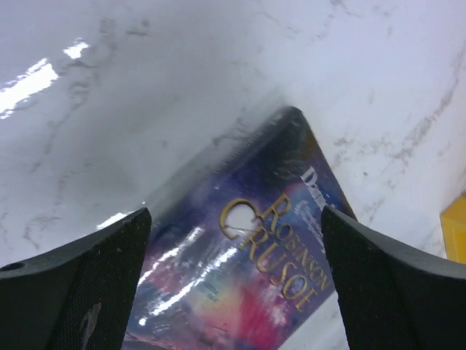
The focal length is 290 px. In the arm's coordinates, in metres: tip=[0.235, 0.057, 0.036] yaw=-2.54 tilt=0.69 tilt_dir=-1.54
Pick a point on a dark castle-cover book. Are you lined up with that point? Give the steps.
Dark castle-cover book: at (235, 273)
Spot straight below the gripper: (223, 201)
Gap right in the image ≈ 0.007 m
Gap up in the image ≈ -0.051 m
Image right, in the arm's axes = (cos(yaw), sin(yaw)) = (cos(-2.54), sin(-2.54)) = (-0.824, -0.566)
Image up, in the arm's axes = (-sin(yaw), cos(yaw)) = (0.566, -0.824)
Move = gap right · image right + gap up · image up = 0.007 · (-0.824, -0.566) + (-0.051) · (0.566, -0.824) = (-0.035, 0.038) m
Target = tip + move = (0.235, 0.057) + (-0.035, 0.038) = (0.200, 0.095) m
Distance to move = √((-0.035)² + 0.038²) = 0.052 m
Lined up (within 0.02 m)? 0.052 ≥ 0.02, so no
